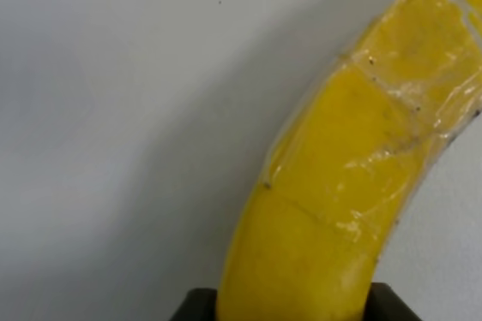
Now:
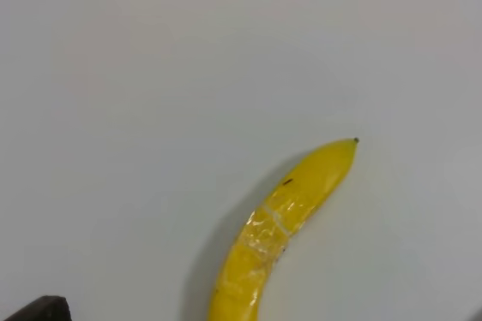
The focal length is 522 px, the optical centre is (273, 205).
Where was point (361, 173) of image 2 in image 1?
out of view
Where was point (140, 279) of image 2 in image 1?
[88, 178]
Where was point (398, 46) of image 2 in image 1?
out of view
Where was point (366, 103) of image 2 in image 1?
out of view
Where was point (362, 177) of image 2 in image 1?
out of view
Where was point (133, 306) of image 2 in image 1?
[70, 244]
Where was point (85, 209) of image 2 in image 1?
out of view
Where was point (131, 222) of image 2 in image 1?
[64, 23]
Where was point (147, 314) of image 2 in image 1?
[107, 265]
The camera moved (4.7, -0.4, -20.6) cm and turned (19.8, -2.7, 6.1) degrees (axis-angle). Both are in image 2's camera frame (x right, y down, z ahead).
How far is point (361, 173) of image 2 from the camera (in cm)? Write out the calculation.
In image 1: out of view, so can't triangulate
Depth ≈ 36.2 cm
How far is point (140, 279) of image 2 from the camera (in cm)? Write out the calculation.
In image 1: (88, 178)
Lens distortion: small
Without the rotation = (88, 178) rotated by (-19.8, 2.7, -6.1) degrees = (115, 381)
Shift in y = 381 − 279 = 102 px
Pixels from centre = 381 − 205 = 176 px
Depth = (focal length × move down − pixels from centre × move ahead) ÷ shift = (522 × (-0.4) − 176 × (-20.6)) ÷ 102 = (-208.8 − (-3625.6)) ÷ 102 = 3416.8 ÷ 102 = 33.5 cm
